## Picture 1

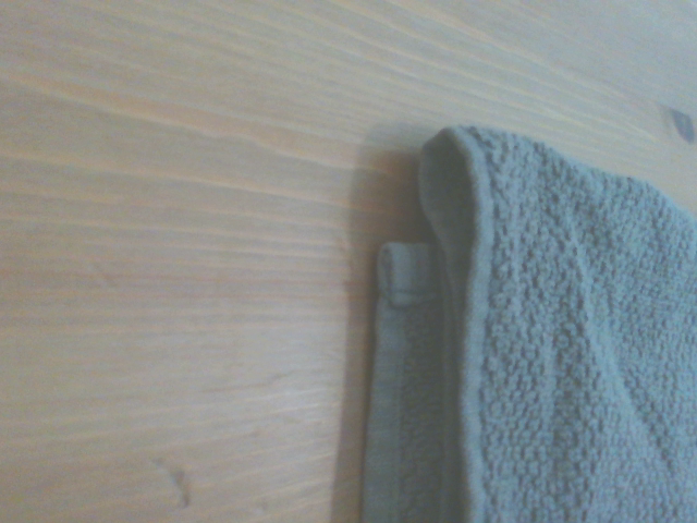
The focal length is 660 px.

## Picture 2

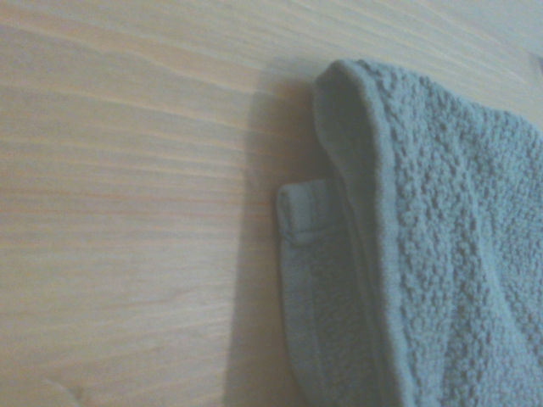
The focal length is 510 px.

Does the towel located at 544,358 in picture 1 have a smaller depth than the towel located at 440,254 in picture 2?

No

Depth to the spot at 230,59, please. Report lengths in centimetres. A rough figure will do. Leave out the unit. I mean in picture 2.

13

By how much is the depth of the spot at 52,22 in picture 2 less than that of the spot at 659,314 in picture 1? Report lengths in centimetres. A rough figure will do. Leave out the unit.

12

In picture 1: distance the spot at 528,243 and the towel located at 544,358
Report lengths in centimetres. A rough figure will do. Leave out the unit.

3

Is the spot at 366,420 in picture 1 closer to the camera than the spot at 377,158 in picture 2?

No

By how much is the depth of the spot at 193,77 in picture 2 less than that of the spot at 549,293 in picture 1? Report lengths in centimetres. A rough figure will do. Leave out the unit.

5

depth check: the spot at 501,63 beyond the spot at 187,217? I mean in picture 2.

Yes

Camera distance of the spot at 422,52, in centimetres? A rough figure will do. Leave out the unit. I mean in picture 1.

19

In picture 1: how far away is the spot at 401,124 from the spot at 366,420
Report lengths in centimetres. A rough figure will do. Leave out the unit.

8

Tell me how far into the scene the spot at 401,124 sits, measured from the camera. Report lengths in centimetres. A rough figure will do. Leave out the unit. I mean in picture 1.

18

